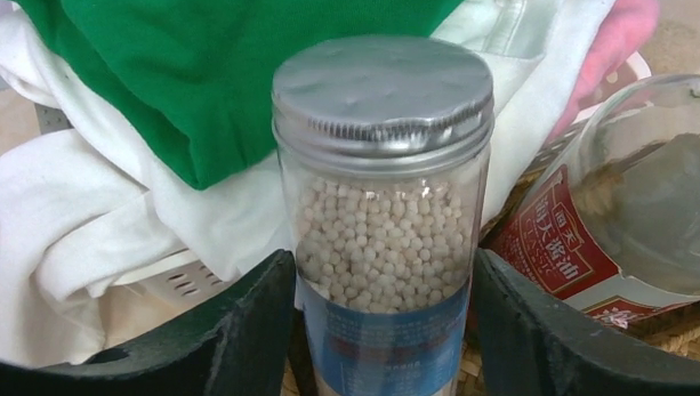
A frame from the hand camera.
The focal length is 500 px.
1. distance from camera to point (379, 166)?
10.9 cm, roughly.
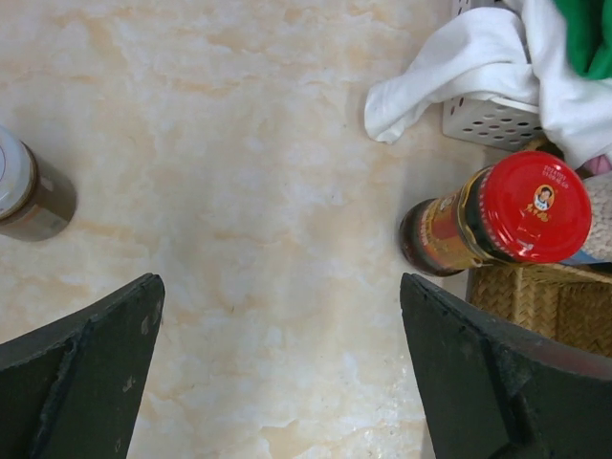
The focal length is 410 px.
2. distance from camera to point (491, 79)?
30.2 cm, roughly.
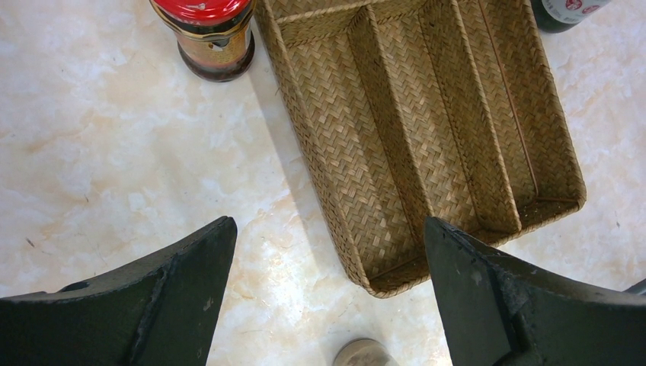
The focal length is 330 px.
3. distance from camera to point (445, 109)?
36.5 cm, roughly.
